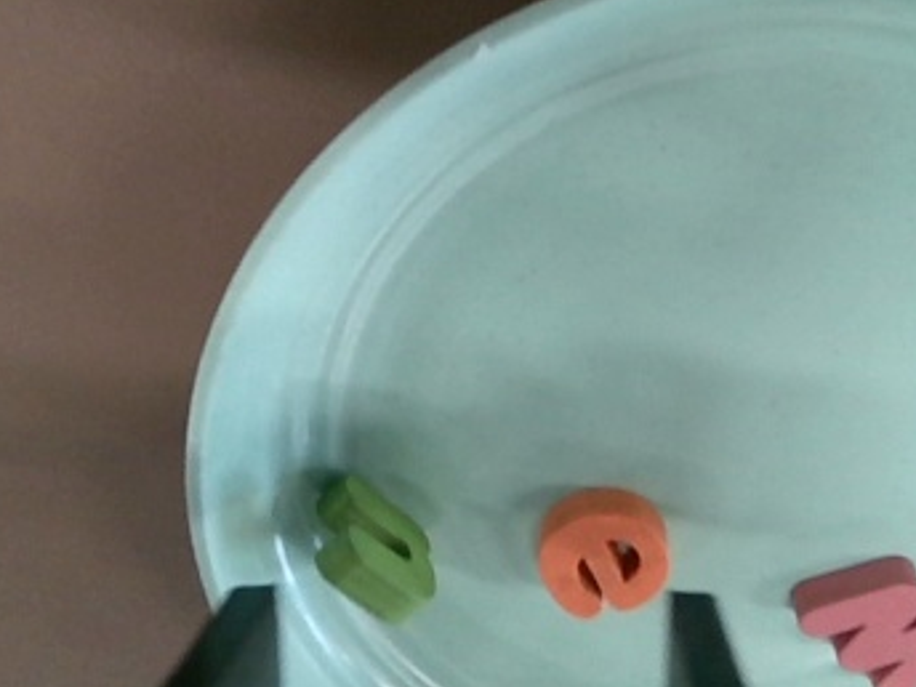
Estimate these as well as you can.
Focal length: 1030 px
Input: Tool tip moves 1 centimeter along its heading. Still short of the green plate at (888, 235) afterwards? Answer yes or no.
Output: yes
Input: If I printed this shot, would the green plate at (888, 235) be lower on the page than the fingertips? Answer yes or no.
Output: no
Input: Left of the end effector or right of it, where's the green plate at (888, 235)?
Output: right
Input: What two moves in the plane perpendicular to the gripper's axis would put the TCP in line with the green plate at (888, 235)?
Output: 7.0 cm to the right and 6.3 cm up
